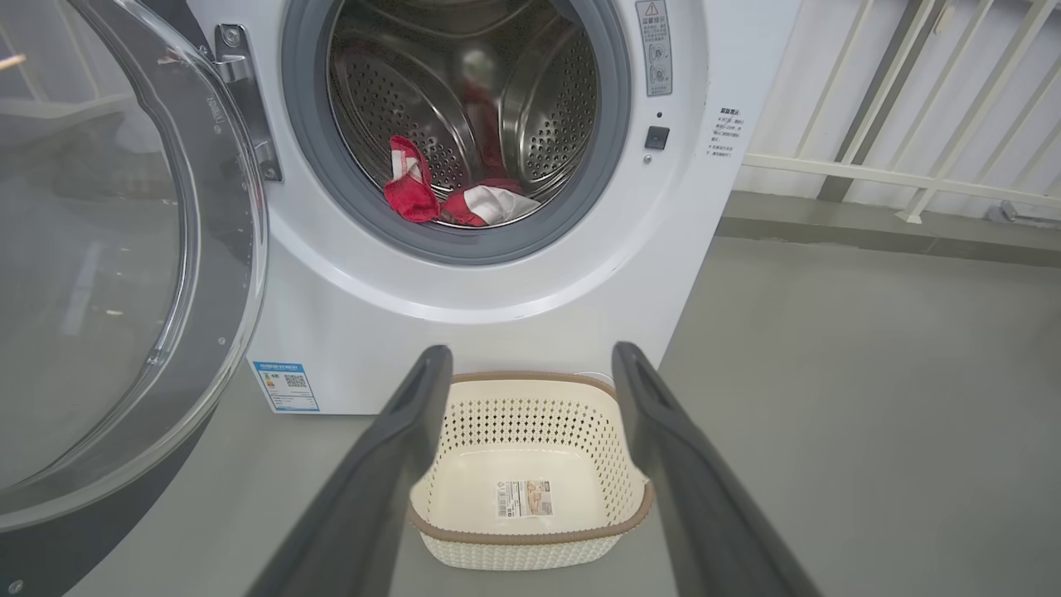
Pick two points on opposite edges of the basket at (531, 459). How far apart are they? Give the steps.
Actual size ≈ 23.2 cm
Opposite edges: (531, 374), (531, 569)
Size in the image = 569 - 374 = 195 px
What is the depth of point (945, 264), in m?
1.264
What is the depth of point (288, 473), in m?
0.563
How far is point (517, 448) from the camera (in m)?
0.622
